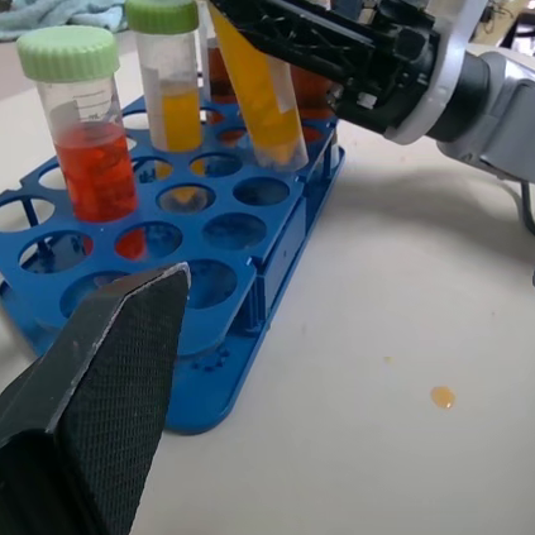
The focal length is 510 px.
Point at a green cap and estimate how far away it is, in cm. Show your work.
Location: (56, 55)
Opposite edges: (20, 56), (118, 50)
Span in the image = √((118 - 20)² + (56 - 50)²) = 98 px
Physical span ≈ 3.3 cm
Distance = focal length × physical span / span in the image = 510 × 3.3 / 98 = 17.2 cm
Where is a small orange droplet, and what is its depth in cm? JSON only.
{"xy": [444, 399], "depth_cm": 20.5}
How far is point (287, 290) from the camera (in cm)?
25.3
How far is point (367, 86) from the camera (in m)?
0.244
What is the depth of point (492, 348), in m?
0.228
